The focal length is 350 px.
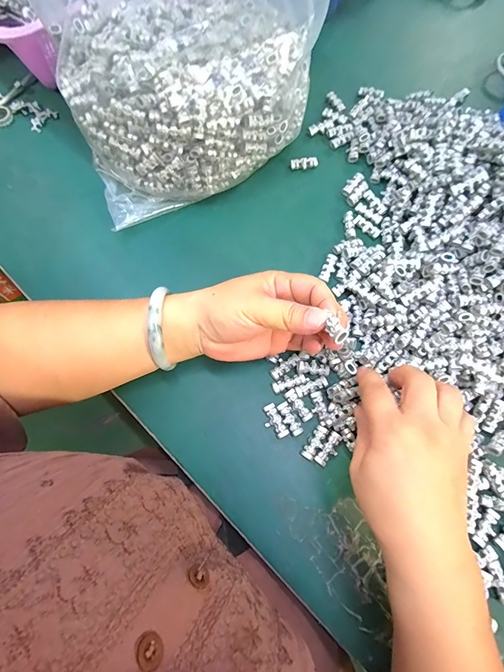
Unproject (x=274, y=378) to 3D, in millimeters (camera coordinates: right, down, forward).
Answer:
(20, 38, 314)

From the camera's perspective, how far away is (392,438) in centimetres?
22.2

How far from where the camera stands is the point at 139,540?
7.33 inches

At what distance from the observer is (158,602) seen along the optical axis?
17.0cm

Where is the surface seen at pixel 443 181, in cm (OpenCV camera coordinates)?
(18.8, -15.2, 34.4)

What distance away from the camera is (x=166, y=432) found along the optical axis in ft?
0.997

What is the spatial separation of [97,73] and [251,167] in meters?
0.154

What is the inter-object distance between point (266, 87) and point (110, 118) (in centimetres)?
13.8

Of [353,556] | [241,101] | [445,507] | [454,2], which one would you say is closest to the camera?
[445,507]

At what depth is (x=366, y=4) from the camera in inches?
18.83

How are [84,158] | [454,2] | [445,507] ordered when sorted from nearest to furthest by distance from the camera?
[445,507] → [84,158] → [454,2]

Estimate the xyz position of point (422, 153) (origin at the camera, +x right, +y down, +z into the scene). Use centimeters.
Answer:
(17.4, -18.6, 35.7)

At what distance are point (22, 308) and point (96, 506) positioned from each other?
168 millimetres

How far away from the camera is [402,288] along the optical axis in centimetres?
32.8

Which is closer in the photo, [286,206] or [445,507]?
[445,507]

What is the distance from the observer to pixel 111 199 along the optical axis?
35.4cm

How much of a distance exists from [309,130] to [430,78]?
0.650ft

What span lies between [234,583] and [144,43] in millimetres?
403

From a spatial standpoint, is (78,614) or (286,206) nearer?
(78,614)

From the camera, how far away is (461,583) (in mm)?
199

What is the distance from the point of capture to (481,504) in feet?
0.939

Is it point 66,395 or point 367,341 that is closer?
point 66,395

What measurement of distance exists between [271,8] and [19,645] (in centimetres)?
56.1
